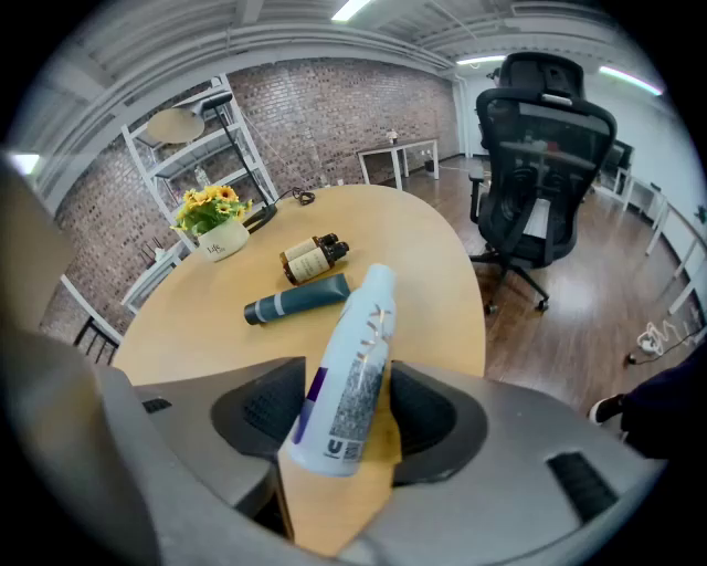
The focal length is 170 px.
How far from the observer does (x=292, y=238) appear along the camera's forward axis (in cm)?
32.2

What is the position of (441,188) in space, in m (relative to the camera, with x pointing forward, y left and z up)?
(2.279, -1.443, 1.398)

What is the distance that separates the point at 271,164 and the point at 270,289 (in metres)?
2.372

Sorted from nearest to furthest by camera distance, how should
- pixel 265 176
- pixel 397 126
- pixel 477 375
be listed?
1. pixel 477 375
2. pixel 265 176
3. pixel 397 126

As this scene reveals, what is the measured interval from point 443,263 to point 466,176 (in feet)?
11.873

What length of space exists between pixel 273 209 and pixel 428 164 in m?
3.411

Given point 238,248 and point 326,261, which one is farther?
point 238,248

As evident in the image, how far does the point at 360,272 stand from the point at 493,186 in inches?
31.41

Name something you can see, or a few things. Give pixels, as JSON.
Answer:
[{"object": "white bottle", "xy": [350, 370]}]

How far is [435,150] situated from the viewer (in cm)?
228.2

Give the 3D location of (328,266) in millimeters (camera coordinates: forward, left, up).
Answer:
(198, 26, 11)

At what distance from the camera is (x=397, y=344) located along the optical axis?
12.2cm

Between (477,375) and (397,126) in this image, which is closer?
(477,375)

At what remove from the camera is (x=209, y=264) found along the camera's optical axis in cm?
38.1

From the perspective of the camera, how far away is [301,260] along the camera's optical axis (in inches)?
7.32

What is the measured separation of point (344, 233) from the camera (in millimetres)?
274

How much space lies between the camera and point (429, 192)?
2241mm

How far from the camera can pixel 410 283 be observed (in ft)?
0.530
